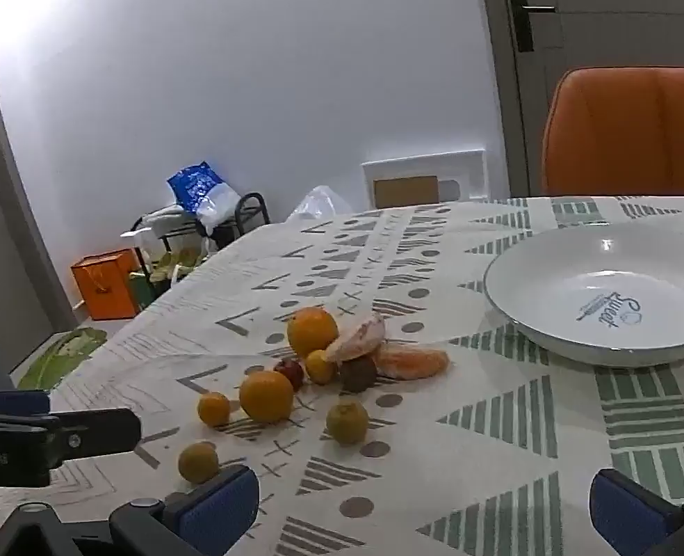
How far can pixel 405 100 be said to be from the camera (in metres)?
1.814

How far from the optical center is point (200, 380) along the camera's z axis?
43.3 cm

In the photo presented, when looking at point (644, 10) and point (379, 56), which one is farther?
point (379, 56)

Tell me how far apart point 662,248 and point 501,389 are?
20.9 cm

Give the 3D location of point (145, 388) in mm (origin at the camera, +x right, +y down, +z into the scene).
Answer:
(-179, 93, 437)

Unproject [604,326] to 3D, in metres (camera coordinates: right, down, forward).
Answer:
(0.194, 0.033, 0.350)

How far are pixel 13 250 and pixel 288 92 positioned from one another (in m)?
1.759

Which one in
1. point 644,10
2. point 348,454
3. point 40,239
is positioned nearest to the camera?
point 348,454

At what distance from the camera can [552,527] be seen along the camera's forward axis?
0.217 metres

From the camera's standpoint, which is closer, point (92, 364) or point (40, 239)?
point (92, 364)

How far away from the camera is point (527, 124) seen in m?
1.693

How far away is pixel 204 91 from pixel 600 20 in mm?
1541

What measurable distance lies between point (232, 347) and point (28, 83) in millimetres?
2735

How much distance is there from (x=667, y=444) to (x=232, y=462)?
0.272 m

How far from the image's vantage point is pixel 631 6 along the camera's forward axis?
137.2 centimetres

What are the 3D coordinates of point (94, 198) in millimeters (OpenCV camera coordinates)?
(-1309, -445, 2504)

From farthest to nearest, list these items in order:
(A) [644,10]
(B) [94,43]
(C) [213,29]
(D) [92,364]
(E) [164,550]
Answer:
(B) [94,43] → (C) [213,29] → (A) [644,10] → (D) [92,364] → (E) [164,550]

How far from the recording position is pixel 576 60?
1.529 metres

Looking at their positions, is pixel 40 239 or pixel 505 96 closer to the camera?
pixel 505 96

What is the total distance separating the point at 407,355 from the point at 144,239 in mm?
2127

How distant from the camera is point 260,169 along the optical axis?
2.133 m

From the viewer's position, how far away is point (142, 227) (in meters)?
2.214

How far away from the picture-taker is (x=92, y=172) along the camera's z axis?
2432mm
